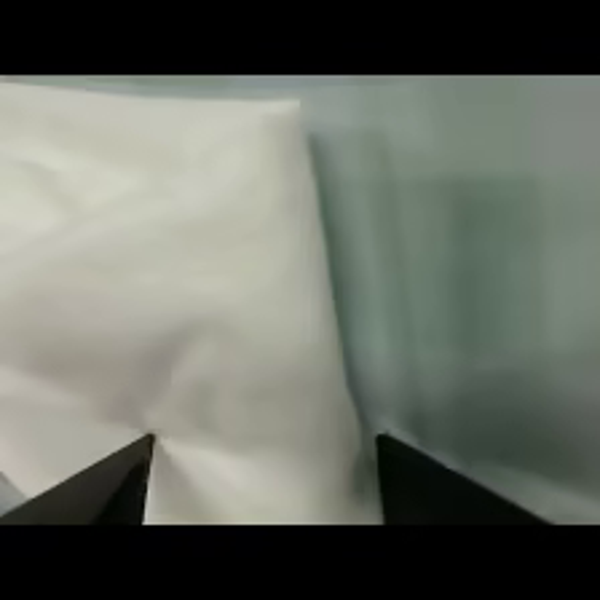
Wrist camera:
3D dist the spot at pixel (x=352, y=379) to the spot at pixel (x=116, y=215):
9 cm
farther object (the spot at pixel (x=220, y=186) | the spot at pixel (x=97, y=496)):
the spot at pixel (x=220, y=186)
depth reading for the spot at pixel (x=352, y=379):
18 cm
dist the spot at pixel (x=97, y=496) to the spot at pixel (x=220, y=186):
9 cm
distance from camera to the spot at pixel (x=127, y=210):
19 cm
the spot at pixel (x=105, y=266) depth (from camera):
19 cm
